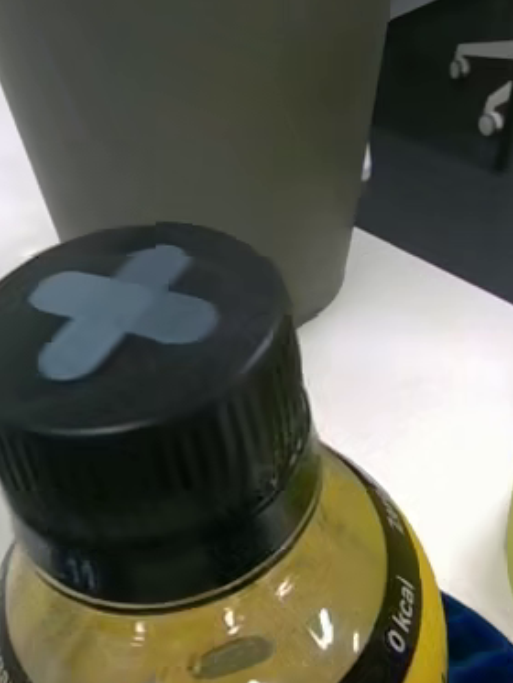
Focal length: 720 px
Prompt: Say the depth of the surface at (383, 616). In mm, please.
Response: 96 millimeters.

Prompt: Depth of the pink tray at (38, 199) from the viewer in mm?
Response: This image doesn't seem to have a pink tray in it.

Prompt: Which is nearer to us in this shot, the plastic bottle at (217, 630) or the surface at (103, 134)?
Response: The plastic bottle at (217, 630).

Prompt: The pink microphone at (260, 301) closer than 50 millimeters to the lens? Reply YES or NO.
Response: The camera can't see the pink microphone from here.

